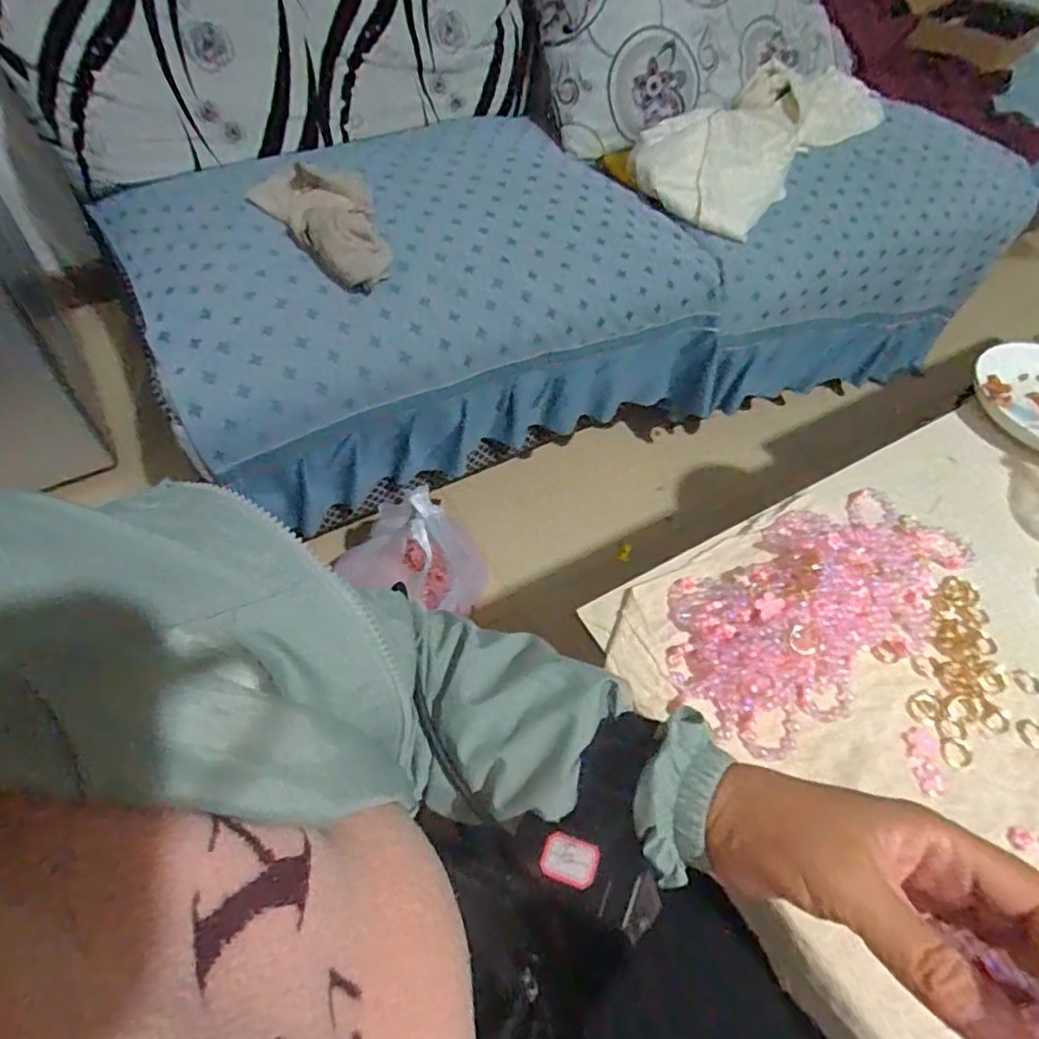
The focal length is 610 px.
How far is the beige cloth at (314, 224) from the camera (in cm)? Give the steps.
Endpoints: (276, 173), (385, 278)
True size ≈ 22.0 cm
Apparent size = √((385 − 276)² + (278 − 173)²) = 151 px
Distance = focal length × true size ÷ apparent size = 610 × 22.0 ÷ 151 = 88.9 cm
